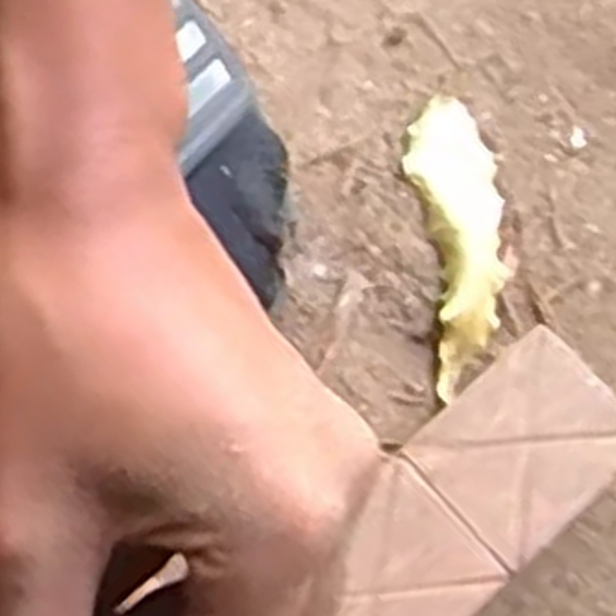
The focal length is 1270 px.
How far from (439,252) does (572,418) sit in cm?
8.0

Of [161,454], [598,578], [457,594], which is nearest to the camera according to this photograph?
[161,454]

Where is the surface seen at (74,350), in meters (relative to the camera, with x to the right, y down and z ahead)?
(-0.041, 0.007, 0.220)

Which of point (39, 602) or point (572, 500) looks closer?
point (39, 602)

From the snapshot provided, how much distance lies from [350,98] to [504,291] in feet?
0.30

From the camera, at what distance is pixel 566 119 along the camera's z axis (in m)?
0.49

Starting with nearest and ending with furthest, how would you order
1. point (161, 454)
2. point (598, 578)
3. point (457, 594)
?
1. point (161, 454)
2. point (457, 594)
3. point (598, 578)

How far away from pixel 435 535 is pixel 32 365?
20.9 centimetres

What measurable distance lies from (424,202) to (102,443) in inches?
10.38

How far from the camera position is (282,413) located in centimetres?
22.8

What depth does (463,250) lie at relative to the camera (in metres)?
0.46

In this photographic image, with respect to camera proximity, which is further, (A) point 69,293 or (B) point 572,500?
(B) point 572,500

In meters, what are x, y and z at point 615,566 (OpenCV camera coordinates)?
(0.104, 0.087, 0.449)

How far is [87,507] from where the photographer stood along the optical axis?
0.23 m

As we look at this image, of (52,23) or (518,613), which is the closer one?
(52,23)

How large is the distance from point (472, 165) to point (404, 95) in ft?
0.12

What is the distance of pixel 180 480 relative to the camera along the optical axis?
0.22 m

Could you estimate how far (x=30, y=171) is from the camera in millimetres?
225

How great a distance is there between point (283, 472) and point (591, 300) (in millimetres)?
273

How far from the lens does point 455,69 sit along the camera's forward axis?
0.48 meters

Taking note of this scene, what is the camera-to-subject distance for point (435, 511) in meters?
0.40

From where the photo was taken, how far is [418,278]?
0.46 metres

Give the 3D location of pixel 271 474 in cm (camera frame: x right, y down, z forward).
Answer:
(-0.6, 2.8, 21.9)
